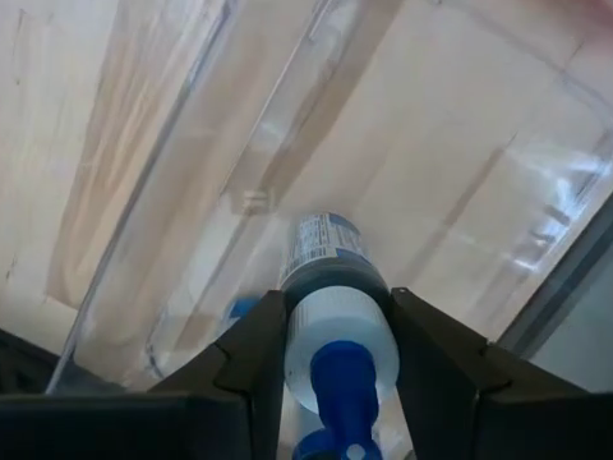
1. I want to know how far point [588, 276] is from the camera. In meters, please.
Maybe 0.202 meters.
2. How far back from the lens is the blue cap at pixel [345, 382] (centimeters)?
About 7.9 centimeters.
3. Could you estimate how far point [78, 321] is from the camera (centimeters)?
About 21.8 centimeters.
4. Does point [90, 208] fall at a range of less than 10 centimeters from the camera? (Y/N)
N.
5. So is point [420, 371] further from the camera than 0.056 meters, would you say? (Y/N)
Y.
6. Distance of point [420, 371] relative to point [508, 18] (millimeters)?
Close to 160 millimeters.
